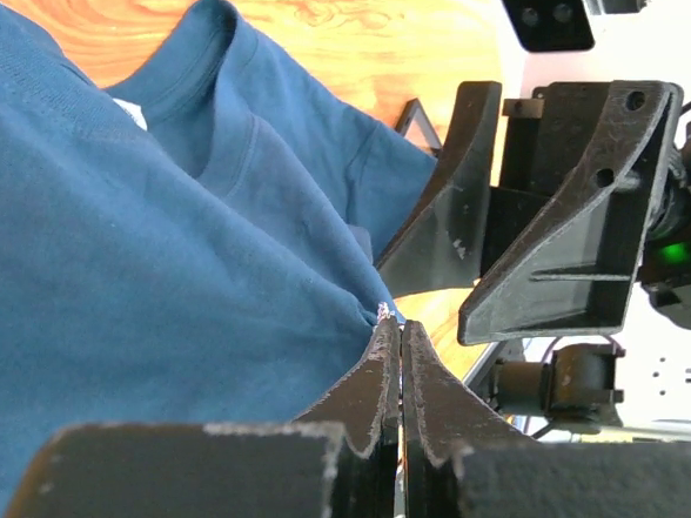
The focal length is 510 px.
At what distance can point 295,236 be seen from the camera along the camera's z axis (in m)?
0.237

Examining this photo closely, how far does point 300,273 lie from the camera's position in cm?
22.6

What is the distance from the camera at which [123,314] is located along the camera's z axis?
0.745 feet

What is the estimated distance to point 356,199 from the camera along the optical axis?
38.6 cm

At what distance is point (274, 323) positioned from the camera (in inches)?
9.09

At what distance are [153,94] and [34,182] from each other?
0.087 m

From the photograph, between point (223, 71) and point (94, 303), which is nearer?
point (94, 303)

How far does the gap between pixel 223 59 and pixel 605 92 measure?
0.665 feet

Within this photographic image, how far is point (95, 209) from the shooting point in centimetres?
21.6

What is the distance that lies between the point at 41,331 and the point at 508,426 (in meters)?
0.206

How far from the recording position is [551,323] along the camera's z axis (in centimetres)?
19.2

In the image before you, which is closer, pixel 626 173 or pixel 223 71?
pixel 626 173

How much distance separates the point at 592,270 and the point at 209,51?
234mm

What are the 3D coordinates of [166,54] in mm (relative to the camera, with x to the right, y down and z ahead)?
(-92, -107, 279)

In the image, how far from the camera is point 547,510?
2.9 centimetres

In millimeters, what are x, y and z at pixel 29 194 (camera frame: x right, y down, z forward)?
(-118, -24, 207)

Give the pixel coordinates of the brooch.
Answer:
[383, 313]

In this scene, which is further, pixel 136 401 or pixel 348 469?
pixel 136 401
